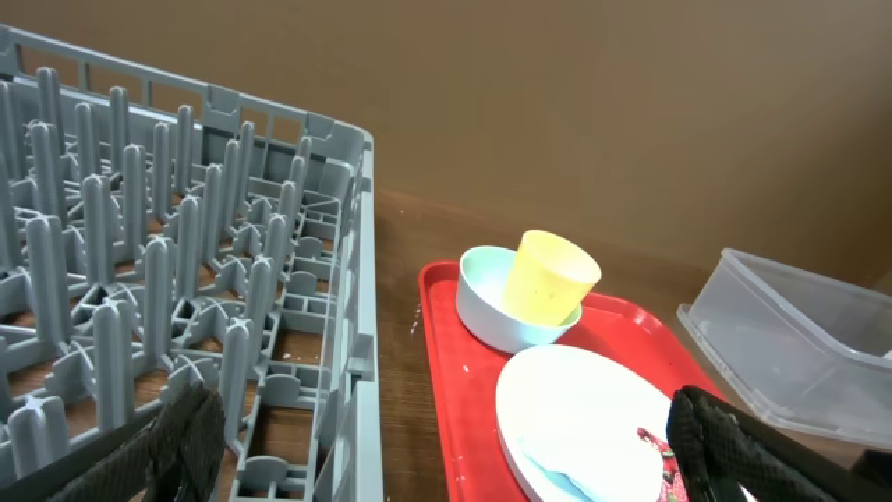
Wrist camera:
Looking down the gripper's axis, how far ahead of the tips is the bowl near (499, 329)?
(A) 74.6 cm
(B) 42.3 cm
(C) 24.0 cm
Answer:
C
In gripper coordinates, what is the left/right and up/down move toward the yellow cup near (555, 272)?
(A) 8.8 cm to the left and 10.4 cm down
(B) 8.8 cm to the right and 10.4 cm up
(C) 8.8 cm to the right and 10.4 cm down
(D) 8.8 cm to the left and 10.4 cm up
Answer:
C
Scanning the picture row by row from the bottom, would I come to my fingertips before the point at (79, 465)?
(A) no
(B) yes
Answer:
A
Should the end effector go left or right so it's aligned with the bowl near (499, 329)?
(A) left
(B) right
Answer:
B
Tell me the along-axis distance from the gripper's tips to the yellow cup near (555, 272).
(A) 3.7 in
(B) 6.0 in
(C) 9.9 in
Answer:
C
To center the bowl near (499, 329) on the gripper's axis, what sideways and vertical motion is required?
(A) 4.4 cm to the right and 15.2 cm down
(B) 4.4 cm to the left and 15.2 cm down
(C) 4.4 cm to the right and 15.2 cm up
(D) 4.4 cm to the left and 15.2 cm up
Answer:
A
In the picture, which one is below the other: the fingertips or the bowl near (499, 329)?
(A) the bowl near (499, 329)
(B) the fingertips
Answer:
B
